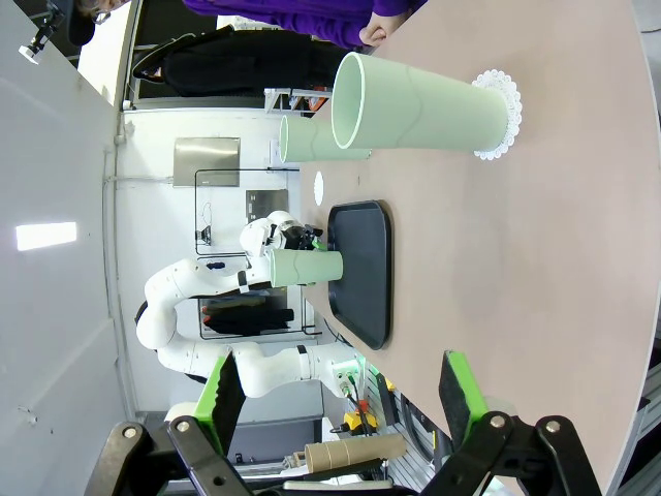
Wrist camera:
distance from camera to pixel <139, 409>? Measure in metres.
About 4.14 meters
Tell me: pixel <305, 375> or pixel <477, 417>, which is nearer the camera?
Pixel <477, 417>
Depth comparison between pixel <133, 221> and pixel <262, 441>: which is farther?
Pixel <262, 441>
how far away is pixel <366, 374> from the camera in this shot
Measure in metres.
About 1.10 meters
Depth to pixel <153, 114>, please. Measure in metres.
About 4.00 meters
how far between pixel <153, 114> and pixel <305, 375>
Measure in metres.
About 4.17 meters
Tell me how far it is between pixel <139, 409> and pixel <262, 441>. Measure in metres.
About 1.78 meters
